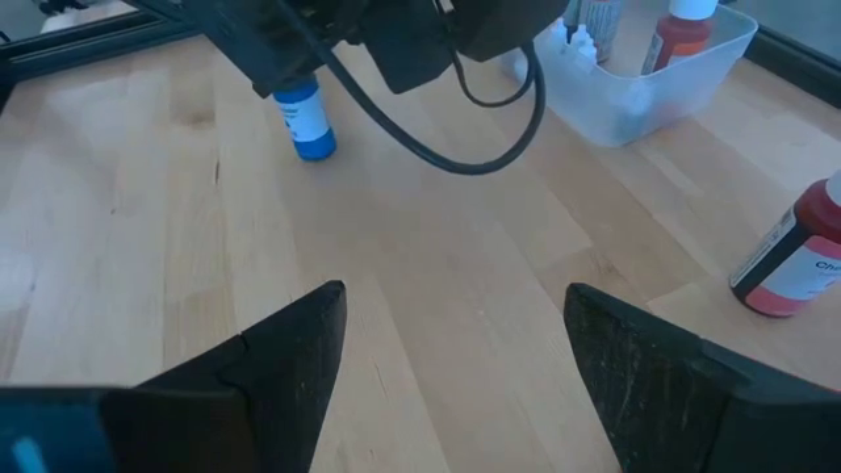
- Would moving the gripper 5 in in its pointing direction leave it still before the bottle at [681, 32]?
- yes
- Which way and how far, horizontally and vertically, to line the fingers up with the bottle at [681, 32]? In inches, please. Answer in a sentence.
- Jog 6.8 in right and 3.4 in up.
- The white cap at [833, 183] sideways from the fingers: how far? In inches, please. Answer in a sentence.
- My estimate is 6.7 in right.
